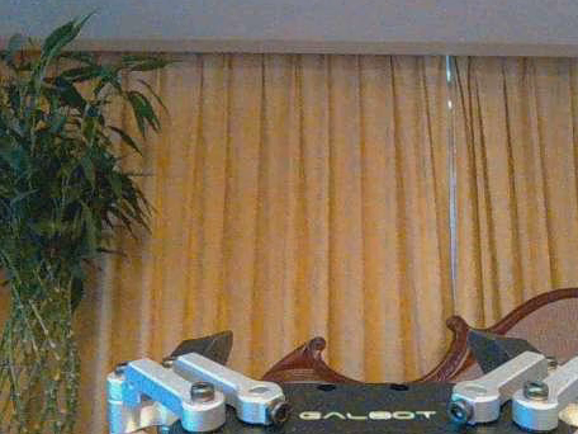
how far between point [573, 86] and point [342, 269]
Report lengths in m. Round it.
Around 1.6 metres
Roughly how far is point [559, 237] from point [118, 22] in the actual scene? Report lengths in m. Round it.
Around 2.4 metres
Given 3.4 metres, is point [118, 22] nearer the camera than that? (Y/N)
Y
